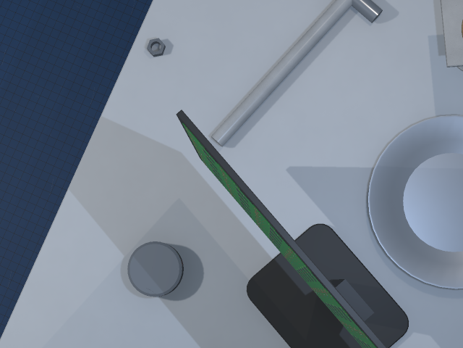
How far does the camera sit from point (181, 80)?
1470mm

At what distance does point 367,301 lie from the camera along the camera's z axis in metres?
1.407

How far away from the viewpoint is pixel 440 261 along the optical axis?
141.0 cm

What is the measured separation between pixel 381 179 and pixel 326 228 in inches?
4.54

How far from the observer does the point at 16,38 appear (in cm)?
217.8

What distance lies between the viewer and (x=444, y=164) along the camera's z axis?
4.701 ft

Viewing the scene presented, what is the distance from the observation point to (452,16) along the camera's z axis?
4.312ft

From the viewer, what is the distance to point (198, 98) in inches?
57.68

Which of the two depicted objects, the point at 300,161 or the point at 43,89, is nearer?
the point at 300,161

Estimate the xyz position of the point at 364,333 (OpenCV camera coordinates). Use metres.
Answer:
(0.140, 0.168, 0.958)

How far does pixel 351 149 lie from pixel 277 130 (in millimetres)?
123

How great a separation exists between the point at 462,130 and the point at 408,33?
0.179 meters

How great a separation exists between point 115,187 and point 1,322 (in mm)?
800

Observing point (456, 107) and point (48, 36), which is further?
point (48, 36)

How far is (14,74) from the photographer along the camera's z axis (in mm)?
2168

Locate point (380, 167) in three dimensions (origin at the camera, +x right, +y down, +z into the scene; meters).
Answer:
(0.232, -0.010, 1.418)

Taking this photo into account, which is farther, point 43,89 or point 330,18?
point 43,89
